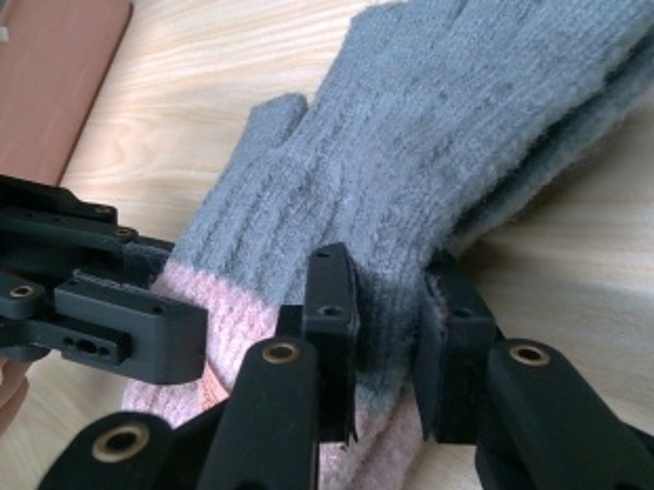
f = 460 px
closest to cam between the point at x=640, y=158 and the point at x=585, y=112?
I'd say the point at x=585, y=112.
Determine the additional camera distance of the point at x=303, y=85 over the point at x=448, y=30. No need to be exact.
Around 9 cm deeper.
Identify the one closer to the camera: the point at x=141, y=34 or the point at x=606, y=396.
Closer: the point at x=606, y=396
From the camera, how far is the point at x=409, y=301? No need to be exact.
About 9 cm from the camera.
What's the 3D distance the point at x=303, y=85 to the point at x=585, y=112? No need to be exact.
Looks like 14 cm.
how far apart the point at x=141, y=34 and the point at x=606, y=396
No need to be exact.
38 cm or so.
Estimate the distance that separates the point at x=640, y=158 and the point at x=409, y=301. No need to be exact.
I'd say 7 cm.
